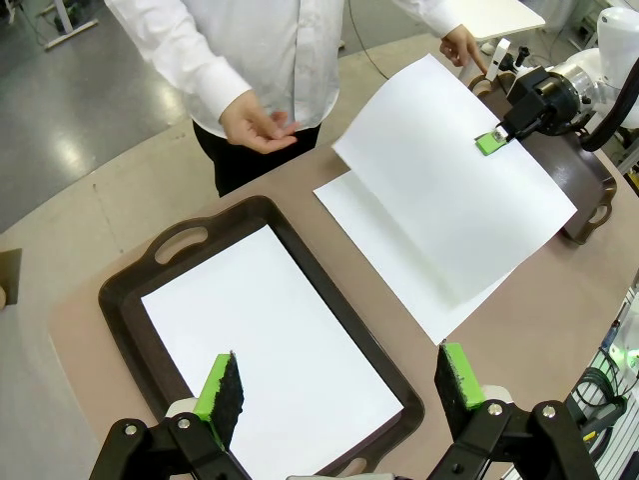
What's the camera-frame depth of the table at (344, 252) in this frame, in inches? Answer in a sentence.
The camera sees the table at (344, 252) at a depth of 20.5 inches.
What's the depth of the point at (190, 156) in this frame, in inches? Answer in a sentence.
The camera sees the point at (190, 156) at a depth of 62.0 inches.
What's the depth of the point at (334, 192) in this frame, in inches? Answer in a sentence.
The camera sees the point at (334, 192) at a depth of 22.1 inches.
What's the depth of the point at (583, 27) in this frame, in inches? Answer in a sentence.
The camera sees the point at (583, 27) at a depth of 107.2 inches.
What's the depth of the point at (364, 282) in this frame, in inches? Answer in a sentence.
The camera sees the point at (364, 282) at a depth of 19.9 inches.
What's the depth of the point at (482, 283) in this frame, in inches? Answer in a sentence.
The camera sees the point at (482, 283) at a depth of 17.9 inches.
